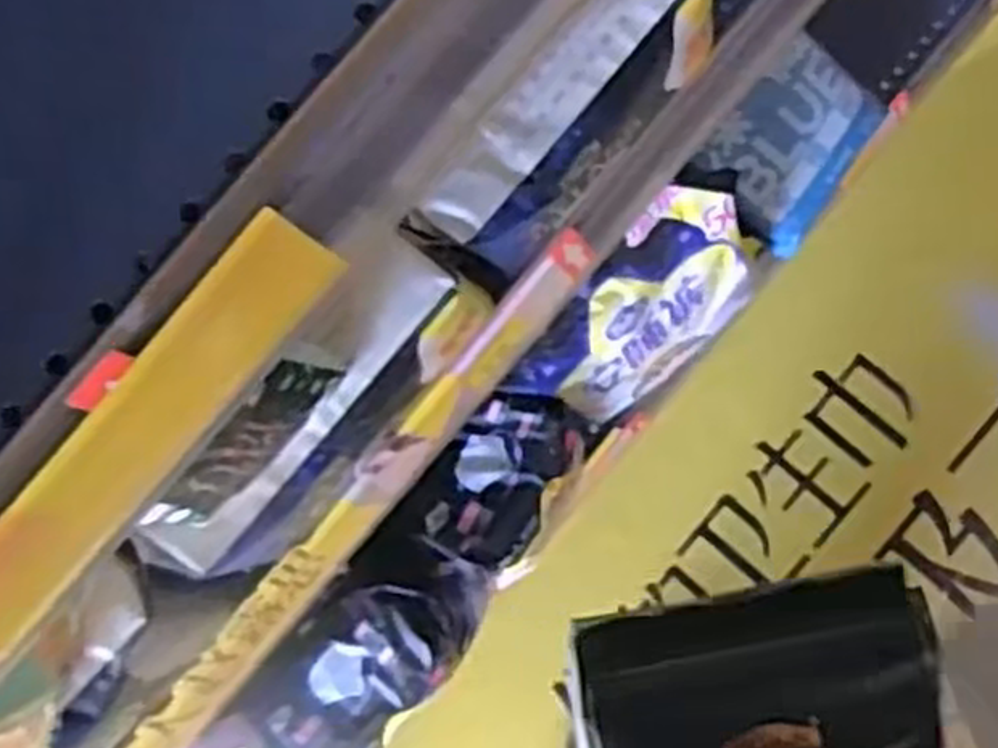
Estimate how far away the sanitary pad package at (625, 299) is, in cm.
84.3
